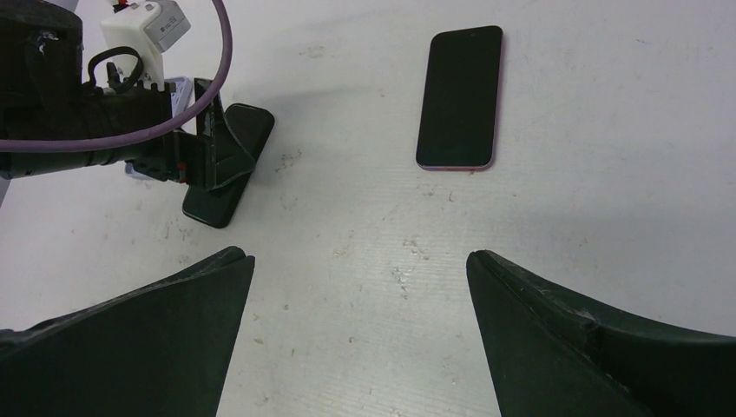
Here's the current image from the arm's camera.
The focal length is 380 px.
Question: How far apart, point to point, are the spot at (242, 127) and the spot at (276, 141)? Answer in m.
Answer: 0.049 m

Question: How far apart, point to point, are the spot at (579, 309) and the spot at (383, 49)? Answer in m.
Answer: 0.391 m

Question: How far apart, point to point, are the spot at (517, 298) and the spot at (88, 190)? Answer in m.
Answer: 0.652 m

